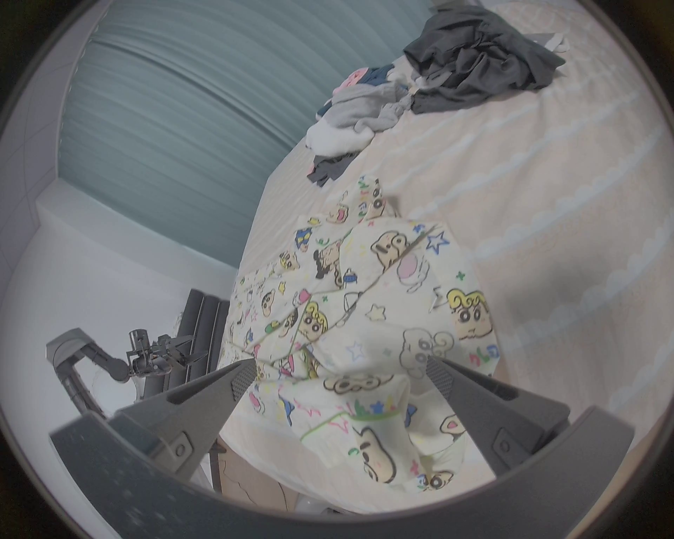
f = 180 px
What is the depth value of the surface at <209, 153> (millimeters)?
1123
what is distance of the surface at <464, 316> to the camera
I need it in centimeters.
11.8
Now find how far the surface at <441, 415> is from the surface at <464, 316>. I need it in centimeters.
7.5
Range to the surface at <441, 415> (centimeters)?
9.6
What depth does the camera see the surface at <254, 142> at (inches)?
45.5
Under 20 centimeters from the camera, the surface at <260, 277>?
No
